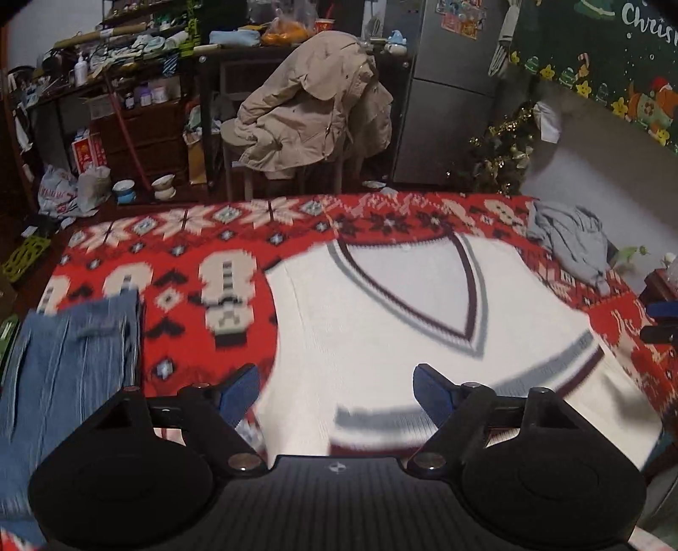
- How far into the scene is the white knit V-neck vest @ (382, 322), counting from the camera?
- 31.1 centimetres
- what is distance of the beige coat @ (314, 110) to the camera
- 84.3 centimetres
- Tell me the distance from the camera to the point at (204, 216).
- 42.2 centimetres
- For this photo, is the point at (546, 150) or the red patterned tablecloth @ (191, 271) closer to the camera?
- the red patterned tablecloth @ (191, 271)
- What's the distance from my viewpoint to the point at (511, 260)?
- 40.5 centimetres
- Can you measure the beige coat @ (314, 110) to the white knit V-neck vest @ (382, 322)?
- 80.5 centimetres
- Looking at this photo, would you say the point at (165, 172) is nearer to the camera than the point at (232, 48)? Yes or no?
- no
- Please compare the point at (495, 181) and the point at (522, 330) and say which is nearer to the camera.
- the point at (522, 330)
